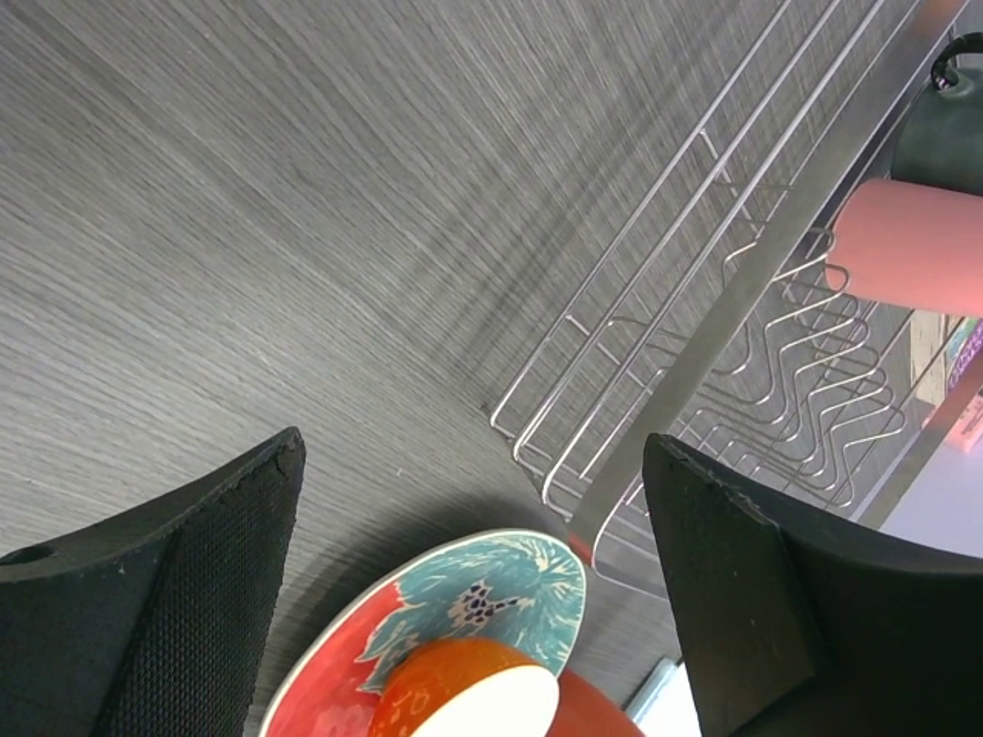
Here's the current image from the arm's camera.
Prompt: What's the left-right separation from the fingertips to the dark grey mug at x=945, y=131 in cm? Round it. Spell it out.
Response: Right: twenty-eight centimetres.

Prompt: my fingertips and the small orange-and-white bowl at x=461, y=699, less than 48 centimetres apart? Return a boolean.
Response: True

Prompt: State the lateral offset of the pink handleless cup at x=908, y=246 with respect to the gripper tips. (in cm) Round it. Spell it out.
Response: Right: twenty-five centimetres.

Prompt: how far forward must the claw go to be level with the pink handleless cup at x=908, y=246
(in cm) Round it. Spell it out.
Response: Twenty centimetres.

